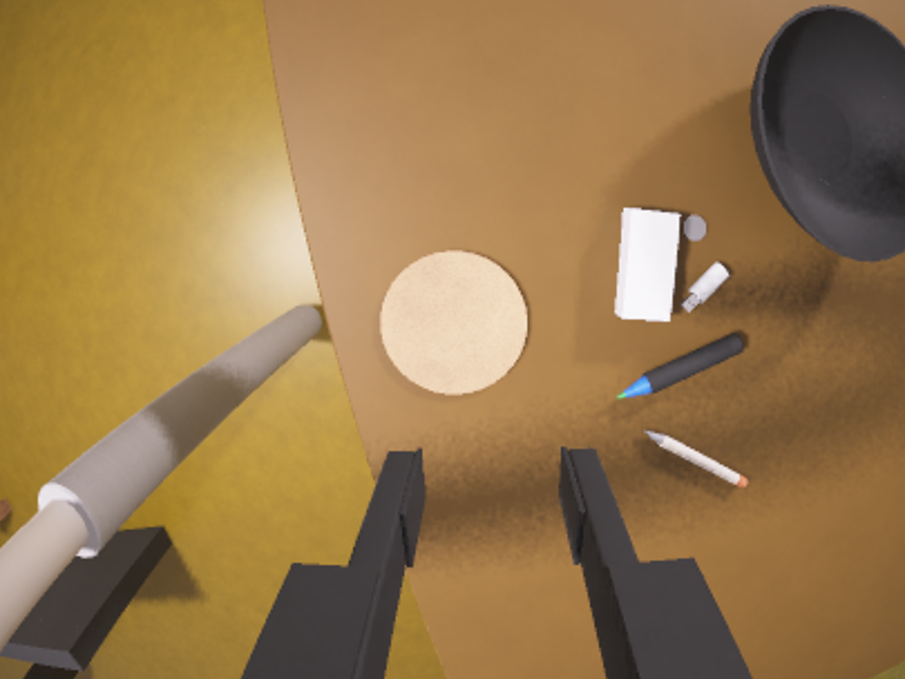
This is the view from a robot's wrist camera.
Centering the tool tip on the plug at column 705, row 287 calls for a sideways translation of 15.1 cm to the right.
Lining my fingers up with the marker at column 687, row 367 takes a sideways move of 14.2 cm to the right.
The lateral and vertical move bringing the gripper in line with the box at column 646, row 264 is 10.3 cm to the right and 3.8 cm up.
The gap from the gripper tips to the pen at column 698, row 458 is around 29.1 cm.
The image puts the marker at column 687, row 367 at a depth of 35.2 cm.
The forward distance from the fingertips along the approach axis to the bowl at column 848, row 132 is 22.2 cm.
